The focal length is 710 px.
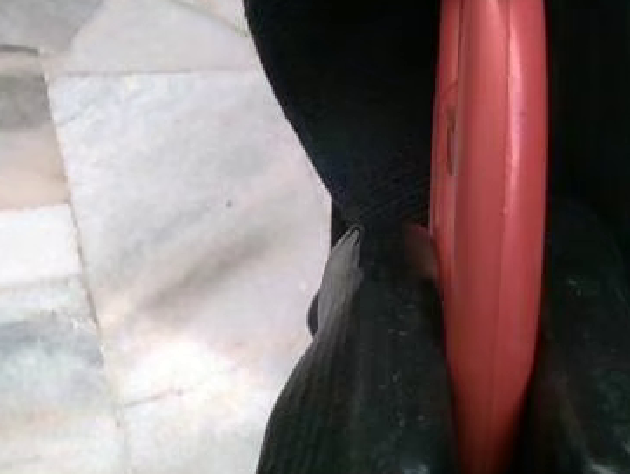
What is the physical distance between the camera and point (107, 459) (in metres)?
0.843

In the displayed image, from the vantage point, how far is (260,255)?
95.4 centimetres

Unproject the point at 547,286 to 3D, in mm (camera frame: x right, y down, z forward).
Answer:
(22, 5, 66)

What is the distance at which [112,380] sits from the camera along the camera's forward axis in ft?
2.909

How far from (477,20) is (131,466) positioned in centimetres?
85.4

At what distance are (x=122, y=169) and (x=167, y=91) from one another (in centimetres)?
14.8

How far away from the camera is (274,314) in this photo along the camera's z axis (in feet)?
2.999

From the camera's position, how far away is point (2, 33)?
3.793 ft

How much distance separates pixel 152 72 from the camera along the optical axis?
1109mm

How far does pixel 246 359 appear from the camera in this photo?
0.887 m

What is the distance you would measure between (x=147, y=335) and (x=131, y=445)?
0.131 meters

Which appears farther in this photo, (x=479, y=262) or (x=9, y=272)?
(x=9, y=272)

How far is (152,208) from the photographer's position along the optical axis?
3.268ft

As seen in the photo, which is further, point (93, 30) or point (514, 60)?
point (93, 30)

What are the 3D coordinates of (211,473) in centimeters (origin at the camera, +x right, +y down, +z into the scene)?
(-11.3, 26.5, 82.8)

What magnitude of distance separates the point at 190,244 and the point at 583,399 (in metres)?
0.929

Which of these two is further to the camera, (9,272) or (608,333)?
(9,272)

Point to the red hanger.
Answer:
[491, 222]
